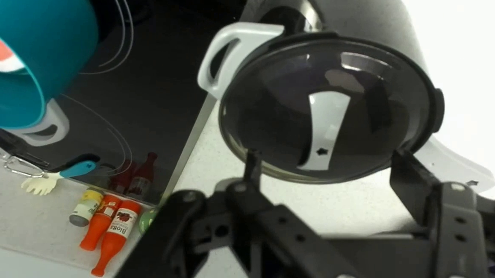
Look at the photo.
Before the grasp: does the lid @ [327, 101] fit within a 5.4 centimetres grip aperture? No.
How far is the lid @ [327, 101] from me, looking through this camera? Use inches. 5.6 inches.
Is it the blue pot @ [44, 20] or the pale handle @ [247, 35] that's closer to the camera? The pale handle.
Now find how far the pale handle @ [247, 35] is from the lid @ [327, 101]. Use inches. 1.9 inches.
